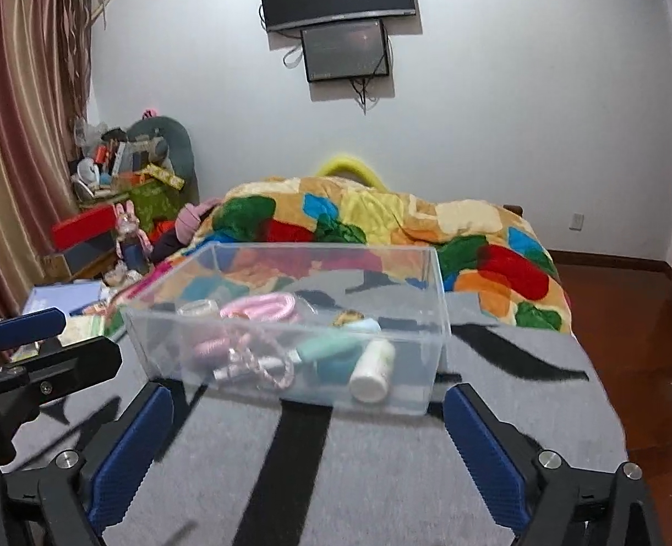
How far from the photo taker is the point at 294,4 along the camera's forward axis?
4.135 ft

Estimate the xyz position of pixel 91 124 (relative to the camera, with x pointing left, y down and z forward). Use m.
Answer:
(1.595, -1.042, 1.683)

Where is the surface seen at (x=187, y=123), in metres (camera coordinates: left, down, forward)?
(0.835, -0.885, 1.707)

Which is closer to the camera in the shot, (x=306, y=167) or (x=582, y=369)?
(x=582, y=369)

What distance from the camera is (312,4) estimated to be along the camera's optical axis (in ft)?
4.099

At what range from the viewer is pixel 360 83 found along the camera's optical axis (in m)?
1.482

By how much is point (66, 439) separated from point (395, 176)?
170.8cm

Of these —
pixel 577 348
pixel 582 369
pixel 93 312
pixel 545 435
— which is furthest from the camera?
pixel 93 312

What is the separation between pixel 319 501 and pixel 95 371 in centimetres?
14.4

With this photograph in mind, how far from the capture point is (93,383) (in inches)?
4.22

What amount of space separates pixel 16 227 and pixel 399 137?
1987mm

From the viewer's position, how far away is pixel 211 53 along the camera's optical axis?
149.1cm

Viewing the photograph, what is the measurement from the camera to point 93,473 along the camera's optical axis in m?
0.053

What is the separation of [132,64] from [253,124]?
0.955m

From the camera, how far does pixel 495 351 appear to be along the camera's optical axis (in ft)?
0.935

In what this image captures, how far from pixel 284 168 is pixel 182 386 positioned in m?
1.649

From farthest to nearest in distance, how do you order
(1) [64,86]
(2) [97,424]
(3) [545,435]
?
(1) [64,86], (2) [97,424], (3) [545,435]

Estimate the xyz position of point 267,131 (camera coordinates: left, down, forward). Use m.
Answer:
(0.349, -0.760, 1.679)

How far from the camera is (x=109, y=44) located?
1.472m

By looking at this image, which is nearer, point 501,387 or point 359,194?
point 501,387

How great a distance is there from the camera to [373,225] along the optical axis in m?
0.870

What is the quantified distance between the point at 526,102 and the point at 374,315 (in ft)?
5.309

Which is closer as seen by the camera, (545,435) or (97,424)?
(545,435)
